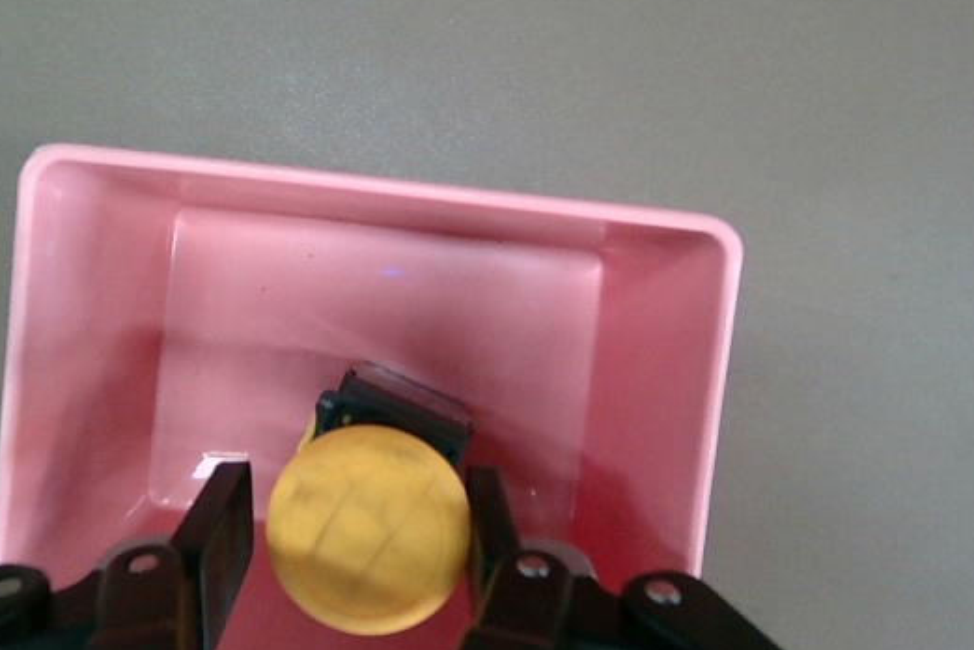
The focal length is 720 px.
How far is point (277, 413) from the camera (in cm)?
21.1
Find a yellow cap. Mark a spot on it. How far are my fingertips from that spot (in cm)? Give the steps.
Where the fingertips would meet: pixel (362, 507), depth ≈ 16.4 cm
Yellow cap: pixel (370, 516), depth ≈ 13.0 cm
Forward = object depth - fingertip depth = 13.0 - 16.4 = -3.4 cm
Right of the fingertips ≈ 0.4 cm
Down from the fingertips ≈ -1.1 cm
Distance = √(forward² + right² + down²) = √((-3.4)² + 0.4² + (-1.1)²) = 3.6 cm
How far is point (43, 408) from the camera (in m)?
0.153
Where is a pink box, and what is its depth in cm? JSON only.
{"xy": [194, 297], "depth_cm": 21.0}
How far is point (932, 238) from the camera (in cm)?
21.3
